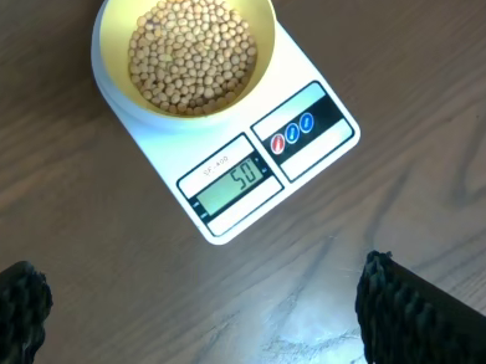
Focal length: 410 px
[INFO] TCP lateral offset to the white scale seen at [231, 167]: Right by 1 inch
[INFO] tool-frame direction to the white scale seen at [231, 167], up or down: Down
